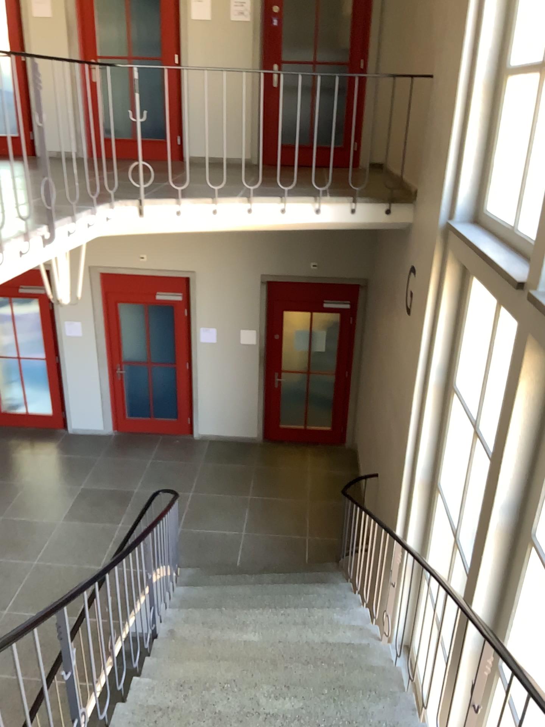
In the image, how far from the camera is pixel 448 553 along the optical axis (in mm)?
4199

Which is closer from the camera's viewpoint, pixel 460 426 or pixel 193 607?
pixel 460 426

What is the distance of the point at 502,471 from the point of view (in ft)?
9.51

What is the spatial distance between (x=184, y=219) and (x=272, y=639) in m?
3.14

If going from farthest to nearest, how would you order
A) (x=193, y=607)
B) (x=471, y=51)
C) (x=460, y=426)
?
(x=193, y=607)
(x=460, y=426)
(x=471, y=51)

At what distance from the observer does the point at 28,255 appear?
136 inches

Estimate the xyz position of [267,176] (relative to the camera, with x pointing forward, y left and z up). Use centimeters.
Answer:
(488, 4, 144)

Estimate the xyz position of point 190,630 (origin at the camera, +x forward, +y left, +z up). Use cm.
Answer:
(424, 57, -192)

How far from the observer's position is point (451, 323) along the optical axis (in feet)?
14.3

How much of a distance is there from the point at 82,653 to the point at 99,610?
226 mm

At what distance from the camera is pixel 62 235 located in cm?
386

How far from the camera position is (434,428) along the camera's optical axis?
4633 mm

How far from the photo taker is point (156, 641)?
4051 mm

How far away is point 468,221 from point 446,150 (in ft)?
1.78

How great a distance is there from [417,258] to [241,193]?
1.52 metres

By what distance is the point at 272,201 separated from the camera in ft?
16.1

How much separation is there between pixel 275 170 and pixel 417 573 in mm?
3140

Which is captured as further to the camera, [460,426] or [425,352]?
[425,352]

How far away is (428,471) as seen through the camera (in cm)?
468

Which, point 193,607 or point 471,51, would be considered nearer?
point 471,51

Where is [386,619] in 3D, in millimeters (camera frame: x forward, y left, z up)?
(4336, -818, -1880)

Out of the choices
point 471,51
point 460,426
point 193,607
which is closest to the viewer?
point 471,51

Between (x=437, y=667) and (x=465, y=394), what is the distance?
171 cm
